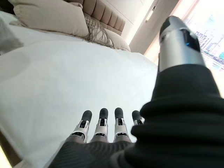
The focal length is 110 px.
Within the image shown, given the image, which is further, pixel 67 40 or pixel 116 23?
pixel 116 23

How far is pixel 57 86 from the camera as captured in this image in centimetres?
35.9

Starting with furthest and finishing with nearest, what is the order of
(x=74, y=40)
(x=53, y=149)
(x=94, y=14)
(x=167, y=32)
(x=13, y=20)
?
(x=94, y=14) → (x=74, y=40) → (x=13, y=20) → (x=53, y=149) → (x=167, y=32)

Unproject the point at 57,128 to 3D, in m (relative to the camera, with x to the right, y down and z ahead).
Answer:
(-0.141, 0.115, 0.289)

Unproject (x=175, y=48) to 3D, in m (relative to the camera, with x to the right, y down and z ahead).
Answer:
(0.039, -0.022, 0.066)

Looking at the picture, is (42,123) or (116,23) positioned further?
(116,23)

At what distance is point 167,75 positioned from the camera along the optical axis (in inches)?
2.43

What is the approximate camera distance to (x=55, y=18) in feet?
2.685

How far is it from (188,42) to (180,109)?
4.1 centimetres

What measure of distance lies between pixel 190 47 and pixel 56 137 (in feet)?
1.069

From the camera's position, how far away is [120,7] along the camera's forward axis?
70.31 inches

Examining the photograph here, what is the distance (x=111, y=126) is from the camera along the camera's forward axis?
0.263m

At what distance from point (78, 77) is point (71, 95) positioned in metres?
0.084

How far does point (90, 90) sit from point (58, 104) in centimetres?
10.5

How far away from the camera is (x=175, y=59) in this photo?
0.207 feet

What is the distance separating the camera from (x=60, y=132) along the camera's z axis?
285mm

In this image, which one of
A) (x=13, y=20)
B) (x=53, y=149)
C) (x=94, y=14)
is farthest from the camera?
(x=94, y=14)

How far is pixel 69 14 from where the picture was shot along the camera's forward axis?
0.941m

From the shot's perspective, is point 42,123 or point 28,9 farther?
point 28,9

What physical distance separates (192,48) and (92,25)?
1305mm

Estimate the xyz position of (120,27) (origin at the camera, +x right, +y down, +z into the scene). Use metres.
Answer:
(0.197, -1.085, 2.061)

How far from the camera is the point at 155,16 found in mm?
2446

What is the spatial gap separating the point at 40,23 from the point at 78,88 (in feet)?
2.195
